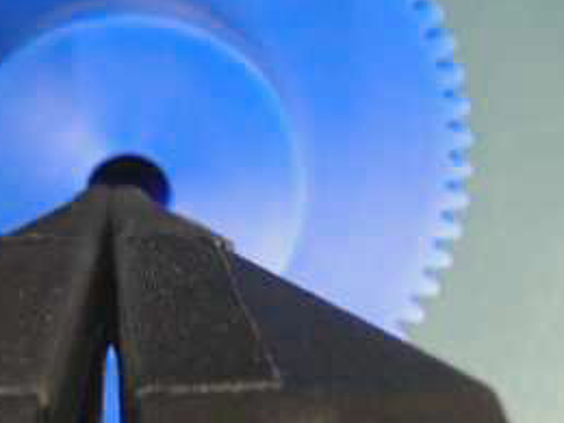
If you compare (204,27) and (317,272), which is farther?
(317,272)

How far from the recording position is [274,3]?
212 millimetres

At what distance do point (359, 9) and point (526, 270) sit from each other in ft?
0.20

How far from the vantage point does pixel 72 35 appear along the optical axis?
20.2cm

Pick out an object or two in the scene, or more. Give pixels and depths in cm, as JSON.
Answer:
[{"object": "small gear", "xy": [131, 81], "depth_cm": 20.6}]

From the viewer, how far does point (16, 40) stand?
0.21m

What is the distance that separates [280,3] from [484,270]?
0.07m

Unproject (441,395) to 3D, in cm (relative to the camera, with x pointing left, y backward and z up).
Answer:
(-1.1, -9.9, -1.3)

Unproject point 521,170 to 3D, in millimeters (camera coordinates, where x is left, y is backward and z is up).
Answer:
(-41, -240, 7)

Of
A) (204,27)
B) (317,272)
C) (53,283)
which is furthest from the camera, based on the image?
(317,272)

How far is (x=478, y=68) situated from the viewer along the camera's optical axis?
0.766ft

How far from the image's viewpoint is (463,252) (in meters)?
0.24

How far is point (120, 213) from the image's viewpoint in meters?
0.15

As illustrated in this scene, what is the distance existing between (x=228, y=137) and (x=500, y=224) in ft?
0.19

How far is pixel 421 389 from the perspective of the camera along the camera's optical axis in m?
0.10

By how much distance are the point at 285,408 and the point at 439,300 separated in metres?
0.15

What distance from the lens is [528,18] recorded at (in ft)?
0.76
